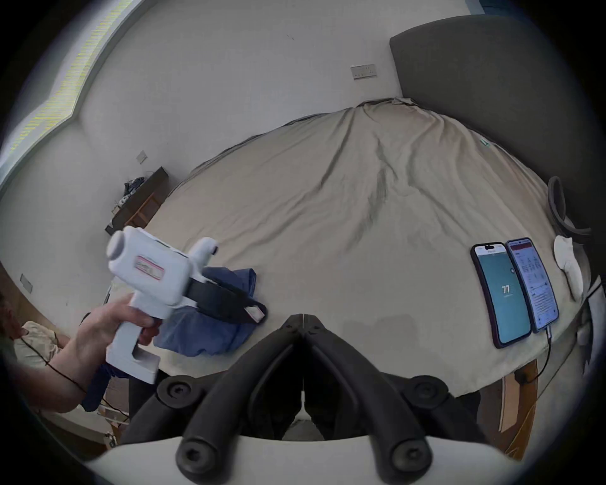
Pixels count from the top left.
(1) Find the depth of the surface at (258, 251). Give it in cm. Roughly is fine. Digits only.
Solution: 36
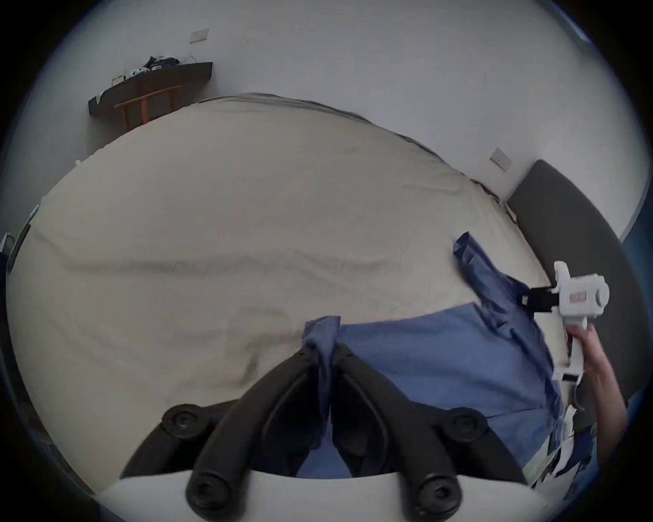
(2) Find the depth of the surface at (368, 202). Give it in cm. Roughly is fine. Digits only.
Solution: 34
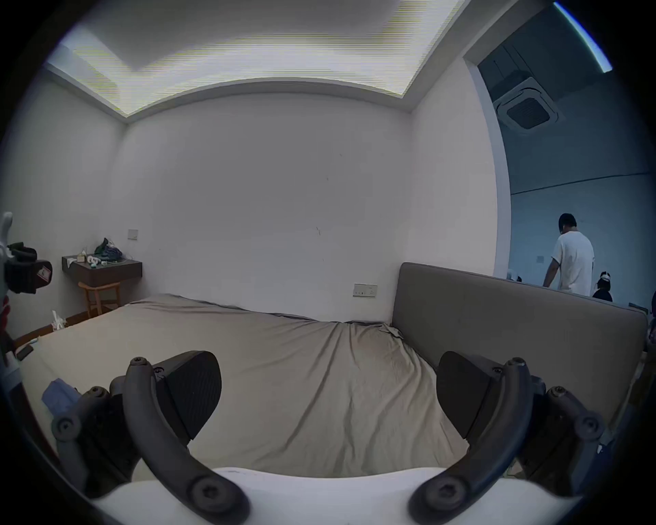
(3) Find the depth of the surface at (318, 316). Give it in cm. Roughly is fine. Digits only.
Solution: 143
